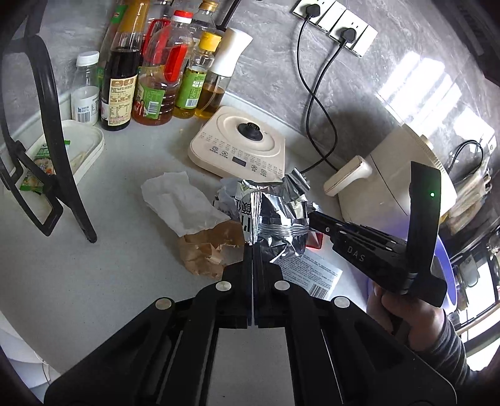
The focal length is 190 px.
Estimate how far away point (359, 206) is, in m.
0.356
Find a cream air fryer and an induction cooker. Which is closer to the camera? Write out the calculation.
Cream air fryer: at (390, 181), depth: about 29.6 cm
Induction cooker: at (240, 150), depth: about 33.3 cm
Depths: 29.6 < 33.3
Closer to the camera: cream air fryer
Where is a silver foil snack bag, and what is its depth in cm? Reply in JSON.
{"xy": [275, 225], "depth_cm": 14.8}
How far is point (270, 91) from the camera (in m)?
0.402
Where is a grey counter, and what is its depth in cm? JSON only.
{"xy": [93, 281], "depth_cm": 13.8}
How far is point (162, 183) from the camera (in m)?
0.228
